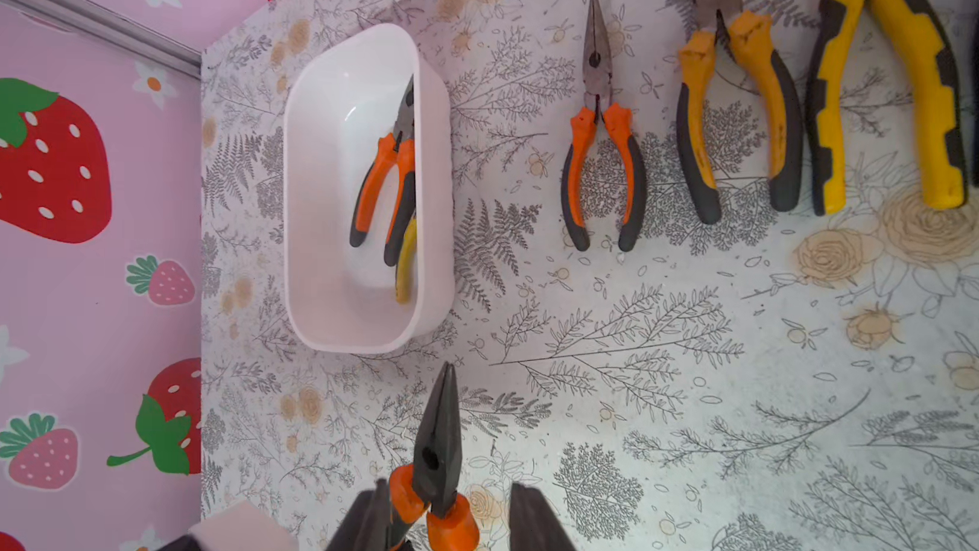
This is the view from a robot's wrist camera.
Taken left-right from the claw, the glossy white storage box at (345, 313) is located 10 centimetres left.
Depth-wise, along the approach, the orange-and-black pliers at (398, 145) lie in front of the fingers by 33 centimetres.
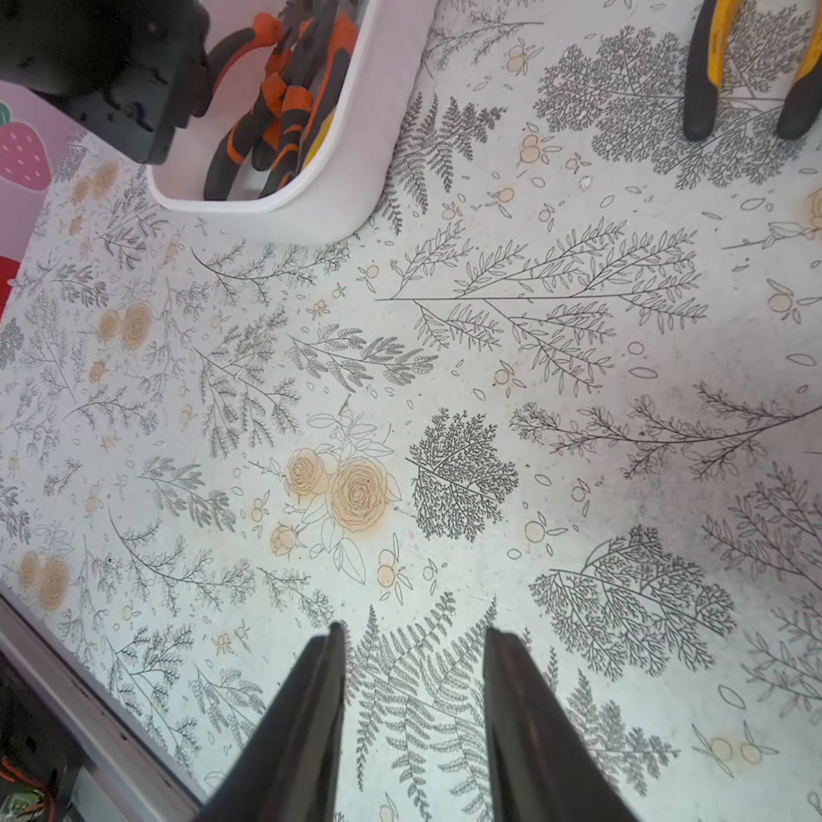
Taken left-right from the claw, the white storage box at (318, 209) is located 5 centimetres left.
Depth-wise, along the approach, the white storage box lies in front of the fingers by 22 centimetres.
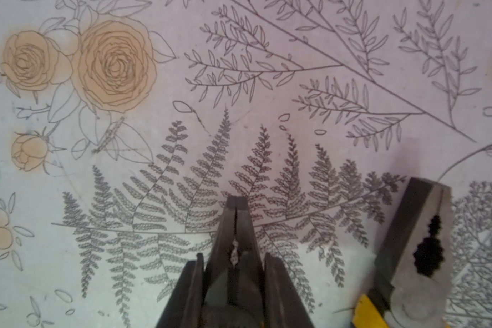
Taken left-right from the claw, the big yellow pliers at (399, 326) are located 7 centimetres right.
